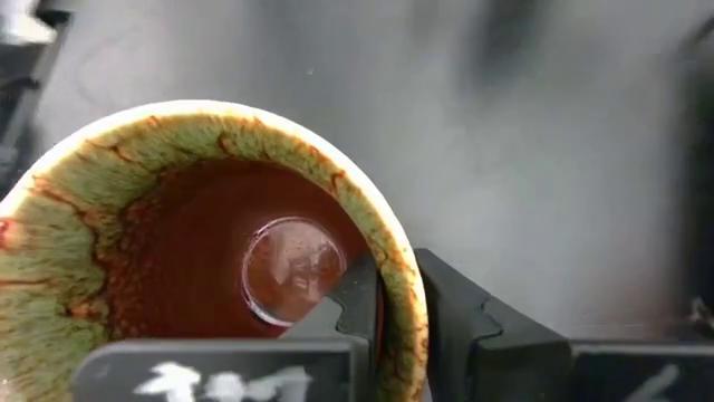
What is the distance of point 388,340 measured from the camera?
3.37 inches

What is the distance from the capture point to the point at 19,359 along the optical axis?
87 millimetres

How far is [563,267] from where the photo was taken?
19.1cm

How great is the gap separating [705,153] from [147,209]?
0.275 meters

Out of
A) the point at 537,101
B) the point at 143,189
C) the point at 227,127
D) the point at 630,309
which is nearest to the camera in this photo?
the point at 227,127

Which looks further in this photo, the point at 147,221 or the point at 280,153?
the point at 147,221

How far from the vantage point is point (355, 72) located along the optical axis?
240 mm

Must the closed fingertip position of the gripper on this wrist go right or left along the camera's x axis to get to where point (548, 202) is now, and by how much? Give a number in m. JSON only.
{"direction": "right", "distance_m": 0.096}

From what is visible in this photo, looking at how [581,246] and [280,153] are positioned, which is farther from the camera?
[581,246]

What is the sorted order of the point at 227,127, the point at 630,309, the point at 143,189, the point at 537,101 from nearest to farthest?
1. the point at 227,127
2. the point at 143,189
3. the point at 630,309
4. the point at 537,101

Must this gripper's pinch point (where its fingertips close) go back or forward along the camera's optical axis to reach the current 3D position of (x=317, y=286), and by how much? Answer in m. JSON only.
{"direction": "forward", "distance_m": 0.047}

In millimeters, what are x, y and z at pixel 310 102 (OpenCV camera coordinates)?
(-32, -66, 239)

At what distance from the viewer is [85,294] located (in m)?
0.105

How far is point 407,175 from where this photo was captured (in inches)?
8.53

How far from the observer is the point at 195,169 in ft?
0.370

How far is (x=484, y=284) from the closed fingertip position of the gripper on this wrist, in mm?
106

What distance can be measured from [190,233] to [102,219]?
0.118 ft

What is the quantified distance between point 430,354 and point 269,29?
0.252 m

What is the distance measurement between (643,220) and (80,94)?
37.7 centimetres

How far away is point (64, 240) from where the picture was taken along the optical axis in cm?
9.5

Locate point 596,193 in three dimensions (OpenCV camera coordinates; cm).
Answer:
(13.3, -0.4, 20.0)

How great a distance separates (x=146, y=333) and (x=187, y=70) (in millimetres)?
200

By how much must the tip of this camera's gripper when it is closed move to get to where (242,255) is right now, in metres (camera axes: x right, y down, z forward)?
(-0.062, 0.005, 0.048)

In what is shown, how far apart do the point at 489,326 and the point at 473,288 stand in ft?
0.055

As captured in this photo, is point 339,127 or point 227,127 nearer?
point 227,127

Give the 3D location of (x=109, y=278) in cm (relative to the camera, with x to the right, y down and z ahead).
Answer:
(-7.9, 2.4, 11.2)

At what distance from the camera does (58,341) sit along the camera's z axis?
0.316 feet
